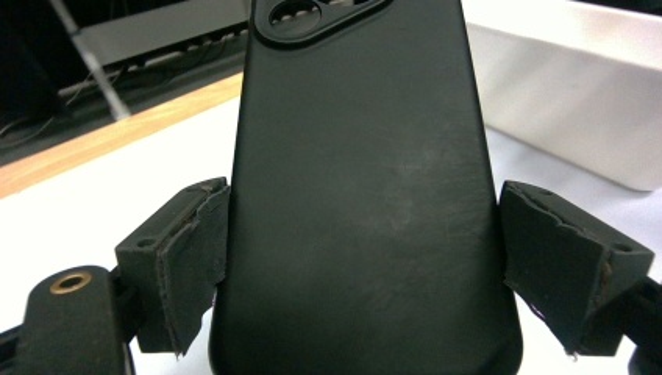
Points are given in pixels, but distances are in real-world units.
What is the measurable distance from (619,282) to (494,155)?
0.28 meters

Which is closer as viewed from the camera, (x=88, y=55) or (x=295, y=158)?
(x=295, y=158)

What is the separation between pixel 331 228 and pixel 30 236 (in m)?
0.31

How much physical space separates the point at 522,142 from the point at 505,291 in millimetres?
286

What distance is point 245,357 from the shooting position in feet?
0.24

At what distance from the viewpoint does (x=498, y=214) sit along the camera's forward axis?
0.276 ft

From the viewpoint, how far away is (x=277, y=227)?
8.2 cm

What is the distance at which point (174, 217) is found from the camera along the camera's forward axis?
0.07 m

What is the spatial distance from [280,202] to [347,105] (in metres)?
0.03

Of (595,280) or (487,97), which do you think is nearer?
(595,280)

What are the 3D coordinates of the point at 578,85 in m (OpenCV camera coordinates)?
(0.186, -0.077, 0.252)

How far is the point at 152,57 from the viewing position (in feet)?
6.33

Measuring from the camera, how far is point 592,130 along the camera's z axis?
0.862 feet

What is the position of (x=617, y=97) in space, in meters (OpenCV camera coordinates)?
(0.202, -0.064, 0.237)

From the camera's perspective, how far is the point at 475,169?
0.09 m

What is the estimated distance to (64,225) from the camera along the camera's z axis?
27.7cm

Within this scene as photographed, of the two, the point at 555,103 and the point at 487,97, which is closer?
the point at 555,103

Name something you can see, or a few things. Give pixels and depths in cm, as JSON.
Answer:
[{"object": "case", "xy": [359, 194], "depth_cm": 8.5}]
